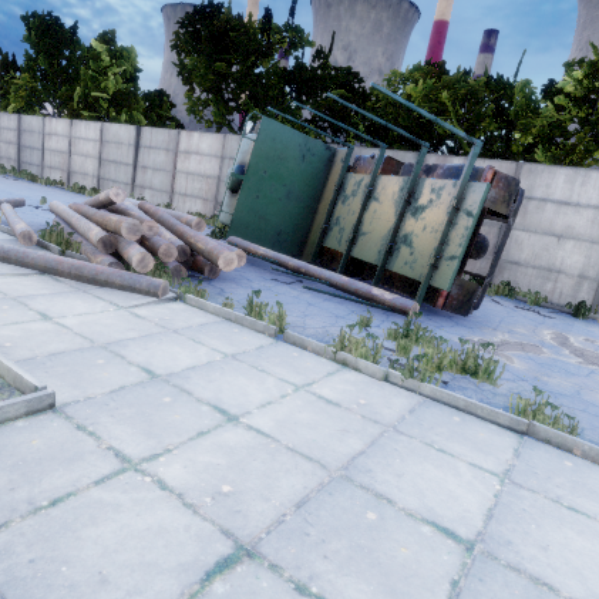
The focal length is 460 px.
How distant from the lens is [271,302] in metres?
7.96

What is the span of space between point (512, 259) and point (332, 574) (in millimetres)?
12767

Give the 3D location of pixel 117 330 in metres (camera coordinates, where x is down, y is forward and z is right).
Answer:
(0.37, 5.40, -2.17)

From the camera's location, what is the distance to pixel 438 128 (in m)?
15.8

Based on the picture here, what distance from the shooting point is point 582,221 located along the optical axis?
1230cm

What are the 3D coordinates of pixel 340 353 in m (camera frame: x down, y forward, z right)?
(0.65, 5.53, 0.50)

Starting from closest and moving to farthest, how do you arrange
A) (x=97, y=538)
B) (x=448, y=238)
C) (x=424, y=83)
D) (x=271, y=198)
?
(x=97, y=538), (x=448, y=238), (x=271, y=198), (x=424, y=83)

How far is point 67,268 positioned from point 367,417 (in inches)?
209

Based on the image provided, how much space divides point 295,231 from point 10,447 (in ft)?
34.5

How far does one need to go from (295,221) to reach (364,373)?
8158 mm

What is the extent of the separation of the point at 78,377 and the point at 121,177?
21435 mm

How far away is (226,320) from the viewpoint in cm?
650

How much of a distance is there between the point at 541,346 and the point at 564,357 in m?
0.53

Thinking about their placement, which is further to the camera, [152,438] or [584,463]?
[584,463]

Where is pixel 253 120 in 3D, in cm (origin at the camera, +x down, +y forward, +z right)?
(-887, 2247, -225)

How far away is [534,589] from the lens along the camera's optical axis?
2579 millimetres

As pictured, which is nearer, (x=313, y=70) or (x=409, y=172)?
(x=409, y=172)

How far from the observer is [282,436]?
3722mm

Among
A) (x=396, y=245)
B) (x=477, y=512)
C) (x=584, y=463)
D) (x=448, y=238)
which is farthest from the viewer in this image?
(x=396, y=245)

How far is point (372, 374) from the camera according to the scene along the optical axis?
530 cm

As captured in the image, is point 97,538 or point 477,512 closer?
point 97,538

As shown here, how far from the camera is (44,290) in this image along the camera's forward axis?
6.45 metres

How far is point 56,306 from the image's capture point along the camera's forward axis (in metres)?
5.88
